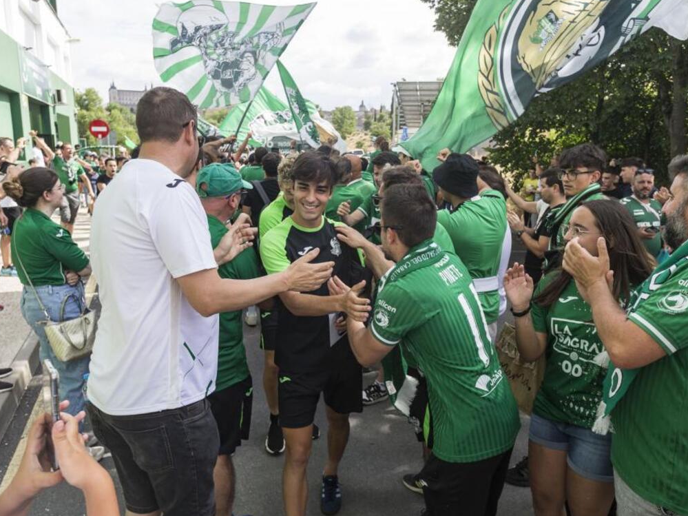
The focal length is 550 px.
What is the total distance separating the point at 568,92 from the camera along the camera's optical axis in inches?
475

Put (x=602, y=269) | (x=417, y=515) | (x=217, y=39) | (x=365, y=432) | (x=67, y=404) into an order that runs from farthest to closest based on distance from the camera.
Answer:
(x=217, y=39)
(x=365, y=432)
(x=417, y=515)
(x=602, y=269)
(x=67, y=404)

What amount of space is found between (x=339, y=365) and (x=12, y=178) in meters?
2.73

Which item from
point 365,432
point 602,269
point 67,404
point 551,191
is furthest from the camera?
point 551,191

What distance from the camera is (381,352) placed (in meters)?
2.41

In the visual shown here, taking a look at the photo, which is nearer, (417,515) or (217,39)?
(417,515)

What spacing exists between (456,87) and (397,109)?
24413 mm

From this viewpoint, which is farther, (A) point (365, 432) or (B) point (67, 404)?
(A) point (365, 432)

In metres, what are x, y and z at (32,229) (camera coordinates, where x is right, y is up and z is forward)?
(-2.06, 0.19, 3.72)

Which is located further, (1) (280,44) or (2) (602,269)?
(1) (280,44)

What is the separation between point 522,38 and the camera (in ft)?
12.8

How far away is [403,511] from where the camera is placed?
11.2 ft

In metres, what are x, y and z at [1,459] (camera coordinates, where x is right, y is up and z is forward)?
(-2.44, -1.43, 4.01)

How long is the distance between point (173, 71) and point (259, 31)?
4.17 ft

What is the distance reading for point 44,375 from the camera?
148 cm

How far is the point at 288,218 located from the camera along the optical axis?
326 cm

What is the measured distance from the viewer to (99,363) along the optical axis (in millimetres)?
2126

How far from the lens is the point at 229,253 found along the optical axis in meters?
2.57

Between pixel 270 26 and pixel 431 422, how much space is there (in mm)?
6426

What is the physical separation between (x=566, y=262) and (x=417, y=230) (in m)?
0.66

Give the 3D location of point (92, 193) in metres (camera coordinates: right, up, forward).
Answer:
(-7.85, 2.02, 17.48)

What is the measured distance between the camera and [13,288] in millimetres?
8074

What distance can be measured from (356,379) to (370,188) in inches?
124
